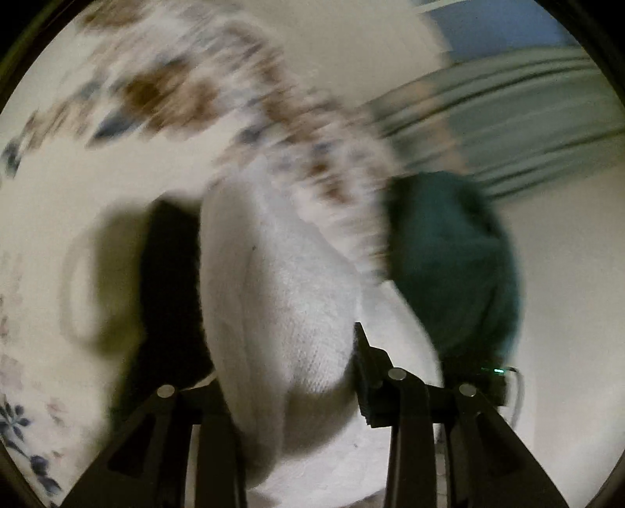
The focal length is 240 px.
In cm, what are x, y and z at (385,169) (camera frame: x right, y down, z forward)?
(26.1, -36.3, 80.1)

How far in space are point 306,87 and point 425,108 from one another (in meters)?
0.604

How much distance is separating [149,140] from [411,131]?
3.521ft

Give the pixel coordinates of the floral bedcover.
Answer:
(149, 90)

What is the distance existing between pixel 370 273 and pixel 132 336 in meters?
0.435

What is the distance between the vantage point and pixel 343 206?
18.99 inches

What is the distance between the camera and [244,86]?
340mm

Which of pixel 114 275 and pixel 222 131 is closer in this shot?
pixel 114 275

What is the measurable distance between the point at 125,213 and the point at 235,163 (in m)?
0.170

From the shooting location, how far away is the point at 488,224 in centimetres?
66.6

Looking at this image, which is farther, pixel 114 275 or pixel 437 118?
pixel 437 118

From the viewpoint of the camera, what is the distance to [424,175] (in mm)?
630

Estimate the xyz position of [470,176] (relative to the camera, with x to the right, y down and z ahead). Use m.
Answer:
(0.836, -0.493, 1.018)

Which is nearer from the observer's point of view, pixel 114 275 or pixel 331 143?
pixel 114 275

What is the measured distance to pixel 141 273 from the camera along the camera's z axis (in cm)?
17.9

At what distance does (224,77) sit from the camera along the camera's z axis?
30.5cm

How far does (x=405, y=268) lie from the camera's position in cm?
46.2

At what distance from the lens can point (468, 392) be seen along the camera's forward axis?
0.216 feet
